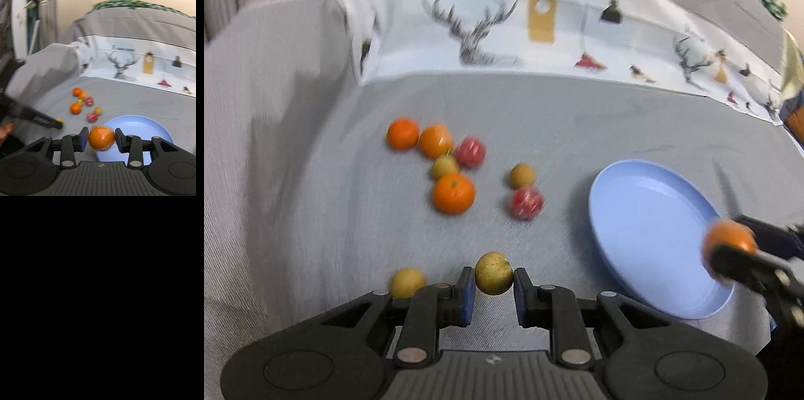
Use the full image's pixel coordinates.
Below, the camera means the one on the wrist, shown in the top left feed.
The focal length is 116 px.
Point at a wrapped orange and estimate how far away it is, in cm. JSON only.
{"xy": [101, 139], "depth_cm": 13.1}
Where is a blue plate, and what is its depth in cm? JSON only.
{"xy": [149, 126], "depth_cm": 31.2}
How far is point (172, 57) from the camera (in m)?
0.51
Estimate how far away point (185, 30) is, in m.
0.42
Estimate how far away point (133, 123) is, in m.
0.33
